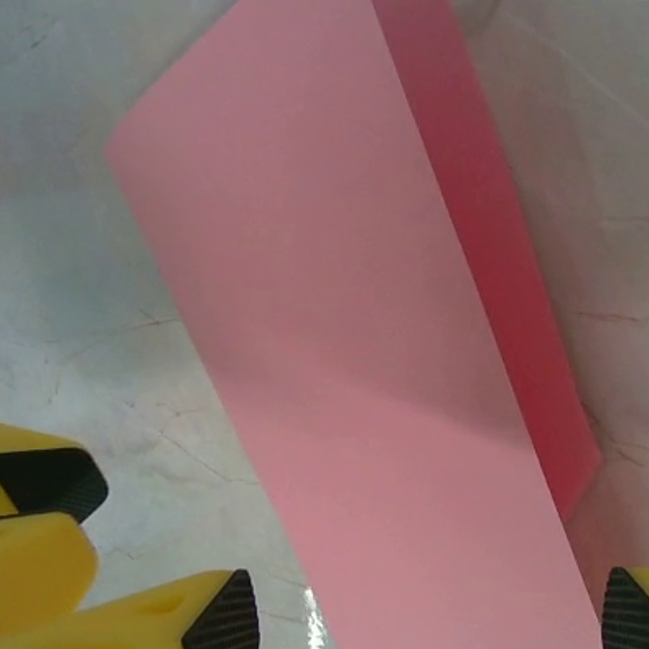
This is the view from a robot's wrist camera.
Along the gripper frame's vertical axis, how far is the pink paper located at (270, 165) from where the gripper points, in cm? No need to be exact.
Up 5 cm.
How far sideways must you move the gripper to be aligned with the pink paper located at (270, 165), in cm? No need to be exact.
Left 3 cm.
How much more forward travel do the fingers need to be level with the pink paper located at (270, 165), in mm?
51 mm.
